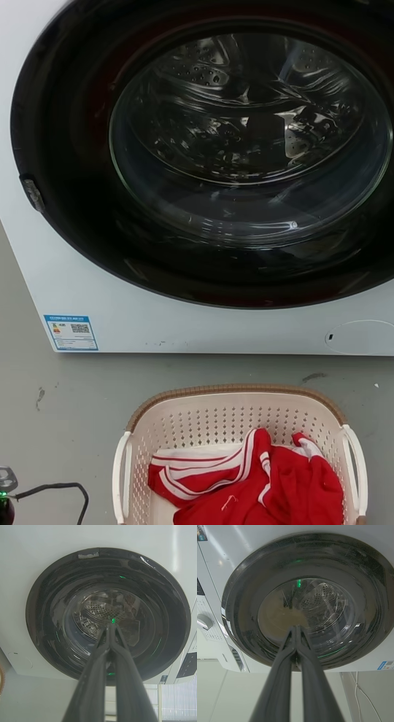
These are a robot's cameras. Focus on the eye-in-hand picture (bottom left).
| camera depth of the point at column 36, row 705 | 82 cm |
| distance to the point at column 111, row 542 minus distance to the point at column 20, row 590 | -12 cm |
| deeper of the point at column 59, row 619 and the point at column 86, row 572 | the point at column 59, row 619 |
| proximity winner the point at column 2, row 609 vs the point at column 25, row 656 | the point at column 2, row 609 |
